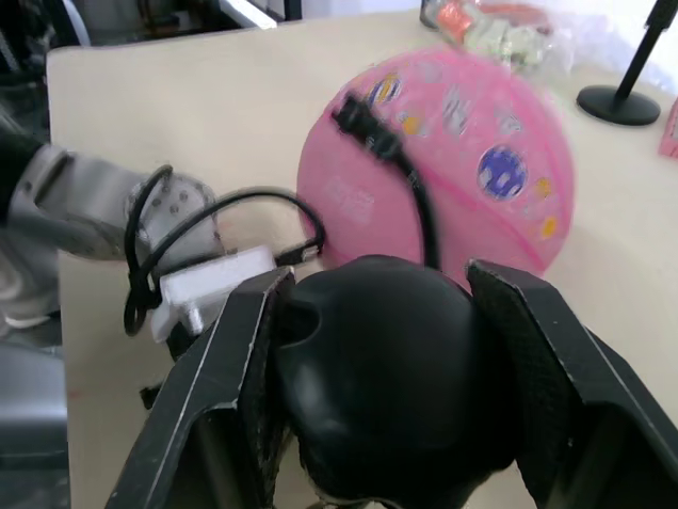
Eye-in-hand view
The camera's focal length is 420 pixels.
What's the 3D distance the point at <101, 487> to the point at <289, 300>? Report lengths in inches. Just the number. 8.6
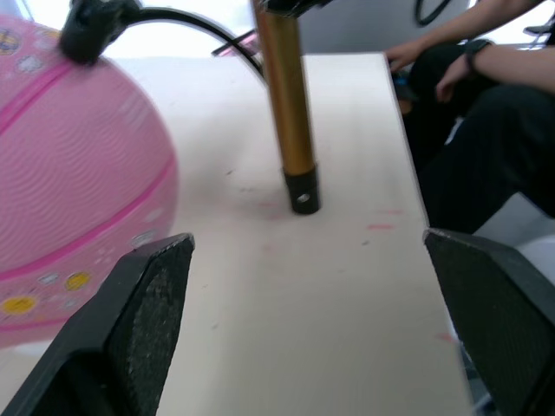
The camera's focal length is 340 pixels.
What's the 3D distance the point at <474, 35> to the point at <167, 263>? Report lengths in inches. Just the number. 41.1
